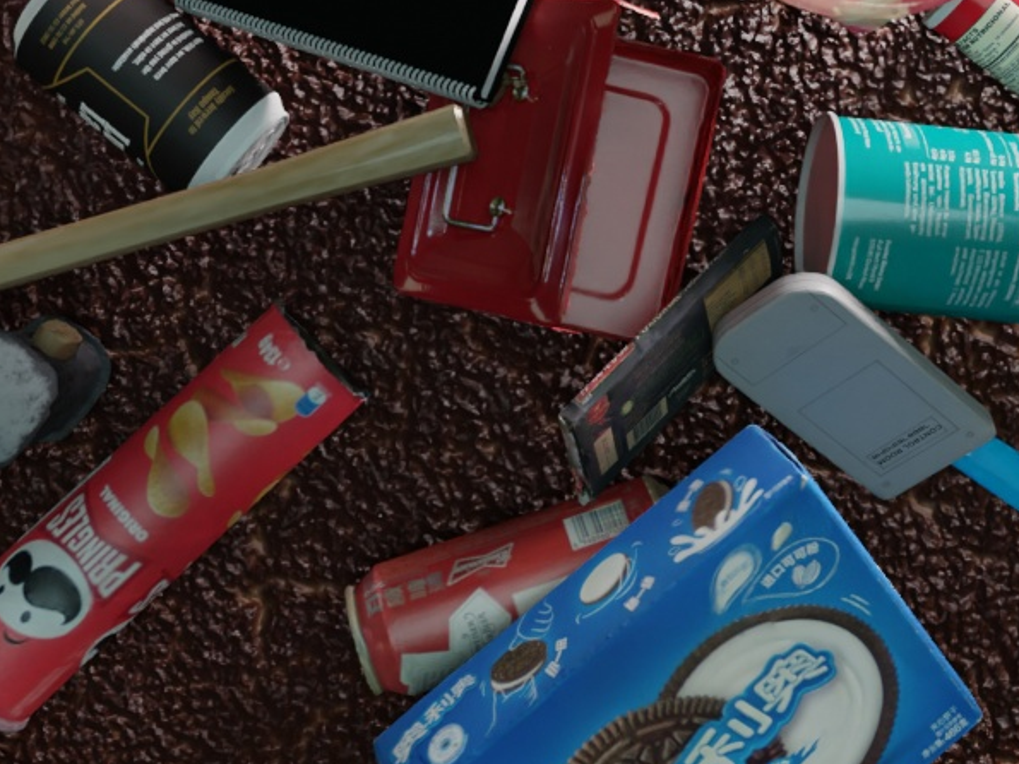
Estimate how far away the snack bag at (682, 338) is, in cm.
77.8
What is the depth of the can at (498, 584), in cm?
78.7
